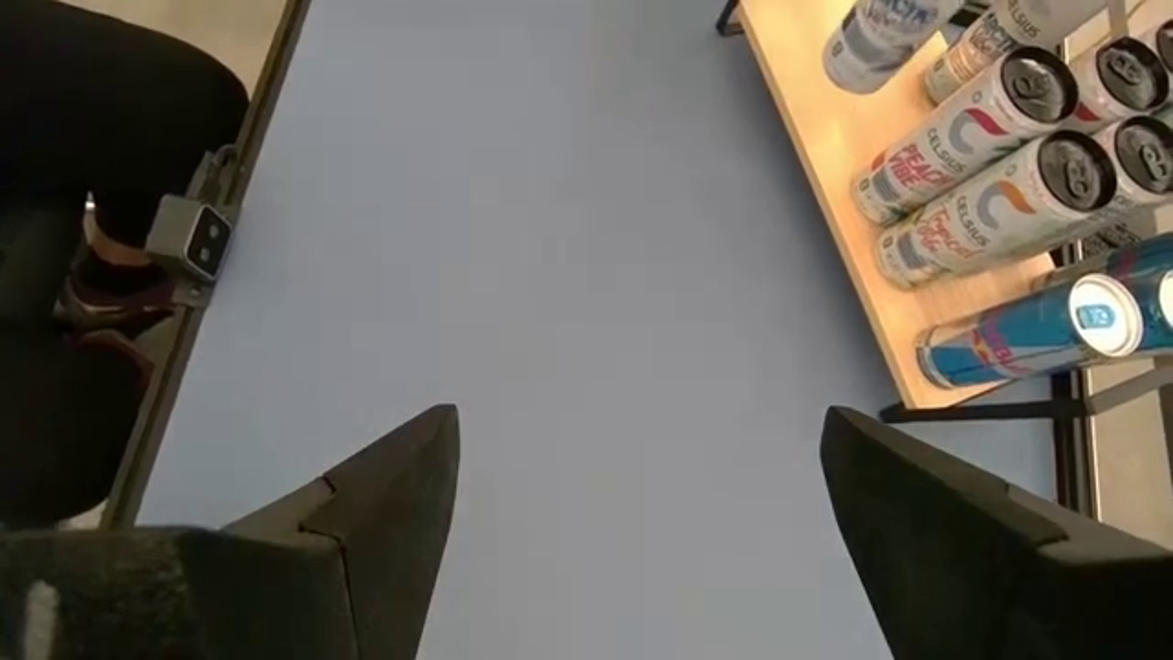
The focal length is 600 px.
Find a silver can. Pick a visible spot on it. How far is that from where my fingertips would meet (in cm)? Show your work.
Where the fingertips would meet: pixel (654, 435), depth ≈ 10.9 cm
Silver can: pixel (1049, 184), depth ≈ 34.7 cm
Forward = object depth - fingertip depth = 34.7 - 10.9 = 23.8 cm
Right of the fingertips ≈ 25.7 cm
Down from the fingertips ≈ -10.7 cm
Total distance = sqrt(forward^2 + right^2 + down^2) = sqrt(23.8^2 + 25.7^2 + (-10.7)^2) = 36.6 cm
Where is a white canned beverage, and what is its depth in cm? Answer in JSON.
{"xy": [1012, 107], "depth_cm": 35.6}
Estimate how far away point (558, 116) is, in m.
0.506
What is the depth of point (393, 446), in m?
0.084
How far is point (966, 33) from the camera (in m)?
0.493
